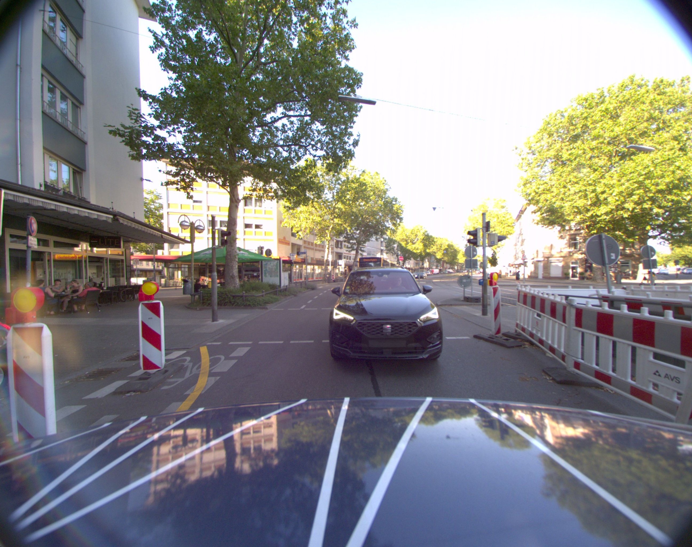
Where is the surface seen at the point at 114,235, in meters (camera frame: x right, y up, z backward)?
(-11.91, 2.08, -12.44)

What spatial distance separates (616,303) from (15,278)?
16912 millimetres

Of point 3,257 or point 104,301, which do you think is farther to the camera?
point 104,301

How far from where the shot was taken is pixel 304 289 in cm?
1878

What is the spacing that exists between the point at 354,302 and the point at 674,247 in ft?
161

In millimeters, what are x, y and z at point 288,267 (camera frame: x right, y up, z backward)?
(-8666, 1305, -35884)

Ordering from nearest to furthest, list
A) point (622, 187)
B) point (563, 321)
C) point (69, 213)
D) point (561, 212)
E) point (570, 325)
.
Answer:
point (570, 325) → point (563, 321) → point (69, 213) → point (622, 187) → point (561, 212)

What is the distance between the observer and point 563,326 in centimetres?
341

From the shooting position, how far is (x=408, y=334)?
3.32m

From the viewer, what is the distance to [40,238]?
30.7 feet

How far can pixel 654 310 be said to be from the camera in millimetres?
4663

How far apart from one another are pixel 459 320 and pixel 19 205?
40.9ft

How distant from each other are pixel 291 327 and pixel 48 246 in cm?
1085

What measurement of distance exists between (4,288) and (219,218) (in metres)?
23.8

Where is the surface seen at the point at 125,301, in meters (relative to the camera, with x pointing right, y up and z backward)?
(-13.05, -1.50, -14.30)

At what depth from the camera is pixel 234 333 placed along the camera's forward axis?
6.82m

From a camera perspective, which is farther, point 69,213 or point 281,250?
point 281,250

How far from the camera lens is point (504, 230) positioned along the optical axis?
48757 millimetres

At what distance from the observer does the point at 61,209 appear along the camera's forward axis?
7.04 metres

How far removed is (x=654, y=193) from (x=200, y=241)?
47.3 m

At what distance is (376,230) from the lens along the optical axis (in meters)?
52.3

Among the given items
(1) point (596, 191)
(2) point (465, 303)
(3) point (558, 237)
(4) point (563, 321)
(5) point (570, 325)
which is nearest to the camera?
(5) point (570, 325)

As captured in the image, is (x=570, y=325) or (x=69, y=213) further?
(x=69, y=213)
